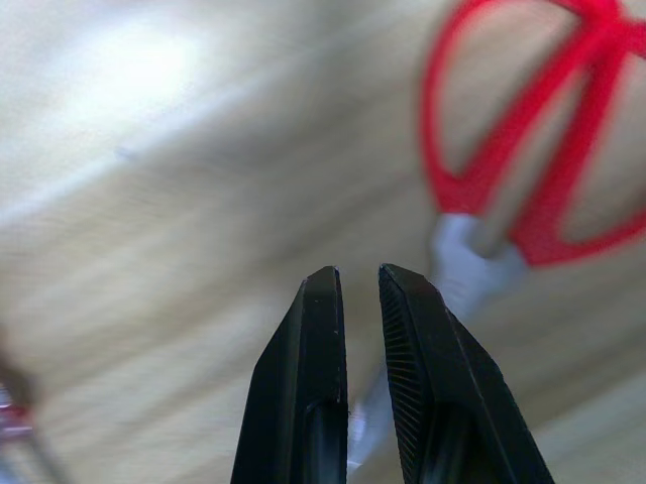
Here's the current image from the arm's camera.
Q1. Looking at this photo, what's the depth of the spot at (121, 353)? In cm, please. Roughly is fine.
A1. 13 cm.

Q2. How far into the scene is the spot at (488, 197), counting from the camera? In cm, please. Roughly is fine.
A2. 12 cm.

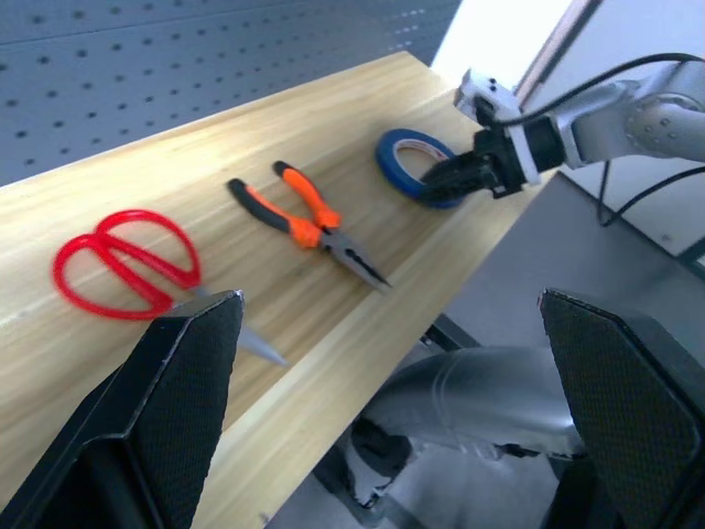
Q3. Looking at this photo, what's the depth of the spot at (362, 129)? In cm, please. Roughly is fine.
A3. 49 cm.

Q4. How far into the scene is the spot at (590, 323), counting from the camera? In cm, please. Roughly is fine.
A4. 8 cm.

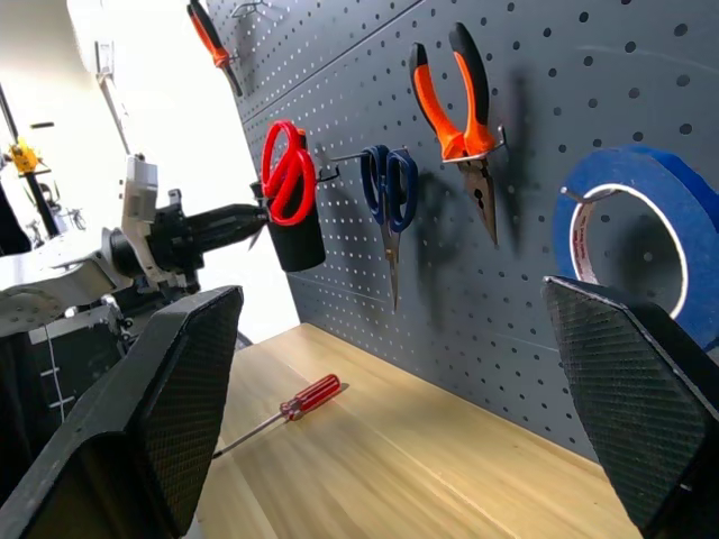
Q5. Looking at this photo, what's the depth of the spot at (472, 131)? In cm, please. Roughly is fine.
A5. 30 cm.

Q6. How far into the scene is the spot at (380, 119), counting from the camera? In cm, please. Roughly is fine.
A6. 44 cm.

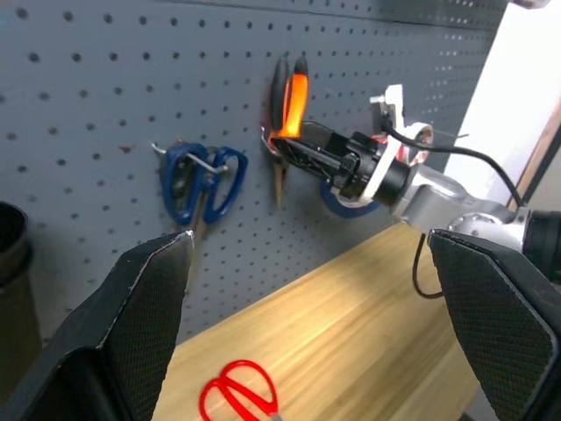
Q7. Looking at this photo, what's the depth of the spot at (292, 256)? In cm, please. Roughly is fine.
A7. 53 cm.

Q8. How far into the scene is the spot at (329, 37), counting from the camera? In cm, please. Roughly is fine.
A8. 38 cm.

